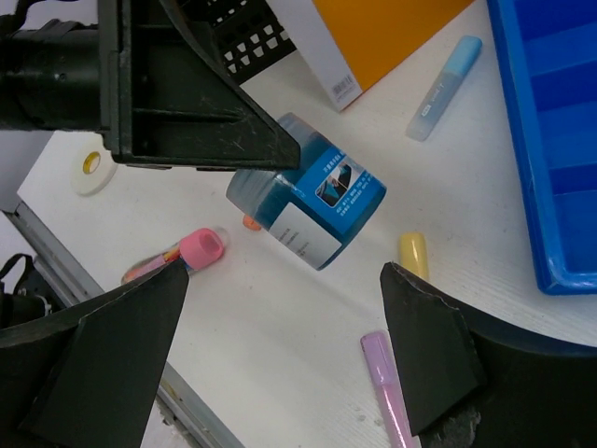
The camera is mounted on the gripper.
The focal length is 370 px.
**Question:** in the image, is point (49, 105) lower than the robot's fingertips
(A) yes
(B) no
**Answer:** (B) no

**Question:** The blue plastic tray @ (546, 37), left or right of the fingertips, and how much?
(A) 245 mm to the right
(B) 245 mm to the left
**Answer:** (A) 245 mm to the right

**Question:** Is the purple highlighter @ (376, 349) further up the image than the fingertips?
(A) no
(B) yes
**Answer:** (A) no

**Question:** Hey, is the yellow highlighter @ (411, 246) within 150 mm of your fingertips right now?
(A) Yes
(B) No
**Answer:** (B) No

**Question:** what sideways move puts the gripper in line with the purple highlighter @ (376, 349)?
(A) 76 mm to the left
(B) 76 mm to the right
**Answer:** (B) 76 mm to the right

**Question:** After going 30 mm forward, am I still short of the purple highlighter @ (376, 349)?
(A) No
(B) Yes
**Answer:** (B) Yes

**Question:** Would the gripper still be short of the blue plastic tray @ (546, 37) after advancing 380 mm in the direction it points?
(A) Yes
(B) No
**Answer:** (B) No

